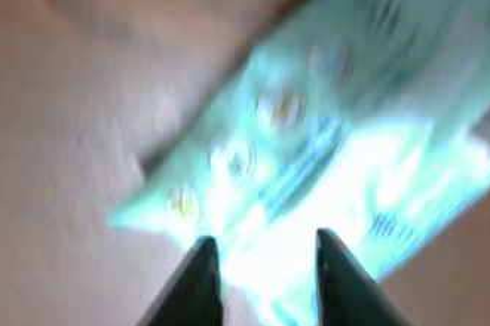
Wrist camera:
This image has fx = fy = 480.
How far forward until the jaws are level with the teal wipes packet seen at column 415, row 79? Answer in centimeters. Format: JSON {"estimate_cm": 4.6}
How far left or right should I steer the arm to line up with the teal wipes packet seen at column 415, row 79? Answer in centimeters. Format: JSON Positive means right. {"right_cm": 4.2}
